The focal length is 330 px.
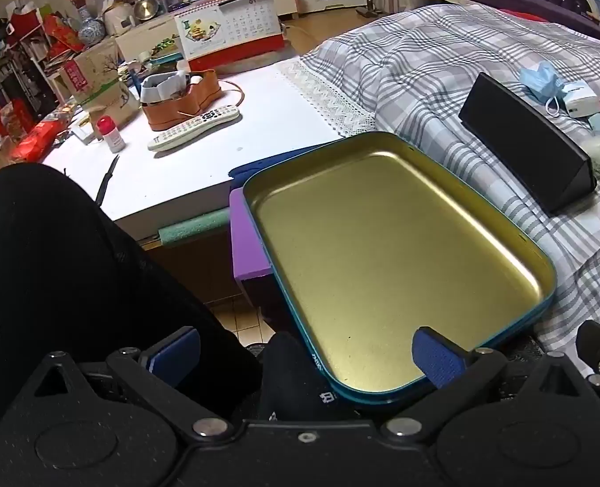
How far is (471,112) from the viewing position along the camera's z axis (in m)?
0.304

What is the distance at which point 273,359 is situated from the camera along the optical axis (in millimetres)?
200

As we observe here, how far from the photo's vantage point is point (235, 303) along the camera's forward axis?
655 mm

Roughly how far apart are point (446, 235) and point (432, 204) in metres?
0.046

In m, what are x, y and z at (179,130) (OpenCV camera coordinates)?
(-0.218, -0.204, 0.540)

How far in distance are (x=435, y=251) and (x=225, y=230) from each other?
1.037ft

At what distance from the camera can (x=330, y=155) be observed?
1.310 ft

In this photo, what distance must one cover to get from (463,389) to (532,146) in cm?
26.9

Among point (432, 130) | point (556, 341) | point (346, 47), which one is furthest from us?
point (346, 47)

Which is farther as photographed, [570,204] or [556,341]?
[570,204]

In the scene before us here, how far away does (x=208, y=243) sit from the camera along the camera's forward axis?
513 millimetres

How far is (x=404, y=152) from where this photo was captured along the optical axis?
371 millimetres

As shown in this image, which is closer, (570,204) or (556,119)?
(570,204)

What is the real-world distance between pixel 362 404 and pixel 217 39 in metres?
0.799

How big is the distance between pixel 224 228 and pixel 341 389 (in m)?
0.357

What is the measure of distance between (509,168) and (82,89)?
0.796 meters

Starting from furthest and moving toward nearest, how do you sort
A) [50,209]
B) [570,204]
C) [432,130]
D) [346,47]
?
[346,47], [432,130], [570,204], [50,209]

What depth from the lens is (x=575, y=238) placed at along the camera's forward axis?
20.3cm

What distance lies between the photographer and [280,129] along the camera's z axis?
0.516m

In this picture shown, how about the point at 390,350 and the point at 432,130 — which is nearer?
the point at 390,350

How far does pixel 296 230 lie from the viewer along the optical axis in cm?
33.6

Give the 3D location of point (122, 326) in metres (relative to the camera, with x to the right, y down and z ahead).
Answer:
(-0.102, 0.047, 0.164)

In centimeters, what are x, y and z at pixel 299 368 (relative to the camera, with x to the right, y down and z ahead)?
(-0.1, 7.4, 18.7)
